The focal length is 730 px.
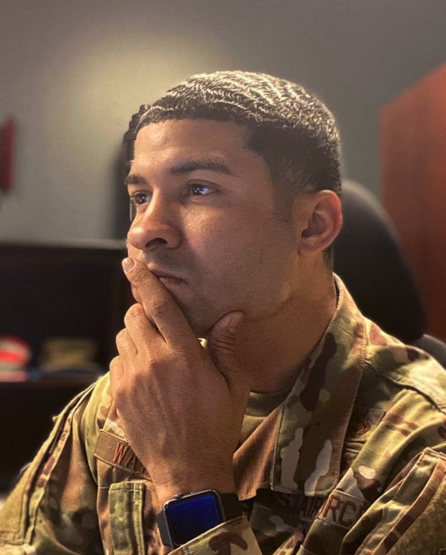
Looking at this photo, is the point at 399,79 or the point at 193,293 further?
the point at 399,79

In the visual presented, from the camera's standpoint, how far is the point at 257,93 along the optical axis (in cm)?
55

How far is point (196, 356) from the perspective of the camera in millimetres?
545

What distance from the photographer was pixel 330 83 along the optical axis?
1.20 metres

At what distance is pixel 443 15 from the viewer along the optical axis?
48.4 inches

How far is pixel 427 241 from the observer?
1.10 meters

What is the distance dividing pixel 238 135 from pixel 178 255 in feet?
0.33

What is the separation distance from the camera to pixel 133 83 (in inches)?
28.5

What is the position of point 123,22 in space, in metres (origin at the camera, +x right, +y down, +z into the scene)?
(-0.15, -0.40, 1.13)

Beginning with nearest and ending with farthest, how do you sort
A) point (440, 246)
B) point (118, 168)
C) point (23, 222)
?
point (118, 168), point (440, 246), point (23, 222)

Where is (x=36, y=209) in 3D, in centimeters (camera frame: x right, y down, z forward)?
(-50, -18, 194)

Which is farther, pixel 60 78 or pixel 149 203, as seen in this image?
pixel 60 78

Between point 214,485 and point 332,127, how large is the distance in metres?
0.29

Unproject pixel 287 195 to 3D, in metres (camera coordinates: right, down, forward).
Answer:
(0.05, -0.06, 0.55)

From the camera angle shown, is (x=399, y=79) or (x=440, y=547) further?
(x=399, y=79)

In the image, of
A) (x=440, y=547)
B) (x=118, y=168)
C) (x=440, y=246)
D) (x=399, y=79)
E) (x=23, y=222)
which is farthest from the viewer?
(x=23, y=222)

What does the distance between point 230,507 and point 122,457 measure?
0.17 meters

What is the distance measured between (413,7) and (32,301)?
806mm

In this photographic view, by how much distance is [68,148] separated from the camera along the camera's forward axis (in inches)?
56.4

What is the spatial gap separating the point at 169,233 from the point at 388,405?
0.78 ft

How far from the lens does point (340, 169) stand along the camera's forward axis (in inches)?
23.2

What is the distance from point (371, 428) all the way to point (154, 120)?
304 mm

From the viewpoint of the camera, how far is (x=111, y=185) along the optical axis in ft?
2.47
